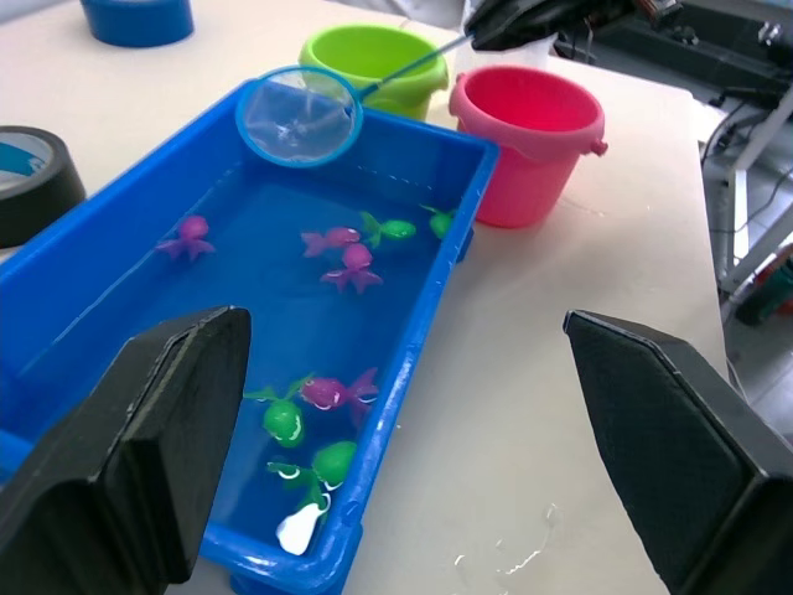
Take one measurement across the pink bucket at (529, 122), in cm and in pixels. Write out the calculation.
Physical span ≈ 12.2 cm
Edge pixels: (515, 67), (551, 209)
Span in pixels = √((551 - 515)² + (209 - 67)²) = 146 px
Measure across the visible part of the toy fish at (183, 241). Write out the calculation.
Physical span ≈ 3.1 cm
Edge pixels: (162, 251), (207, 231)
Span in pixels = √((207 - 162)² + (251 - 231)²) = 49 px
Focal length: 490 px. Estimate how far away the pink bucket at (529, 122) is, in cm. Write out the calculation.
Depth = focal length · physical span / span in pixels = 490 · 12.2 / 146 = 40.9 cm
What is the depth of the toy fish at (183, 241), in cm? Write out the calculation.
Depth = focal length · physical span / span in pixels = 490 · 3.1 / 49 = 31.0 cm
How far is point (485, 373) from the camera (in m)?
0.309
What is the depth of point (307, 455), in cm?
24.3
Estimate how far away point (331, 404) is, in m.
0.260
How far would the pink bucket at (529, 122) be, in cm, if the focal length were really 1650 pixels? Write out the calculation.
Depth = focal length · physical span / span in pixels = 1650 · 12.2 / 146 = 137.9 cm
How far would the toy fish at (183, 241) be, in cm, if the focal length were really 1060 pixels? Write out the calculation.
Depth = focal length · physical span / span in pixels = 1060 · 3.1 / 49 = 67.1 cm
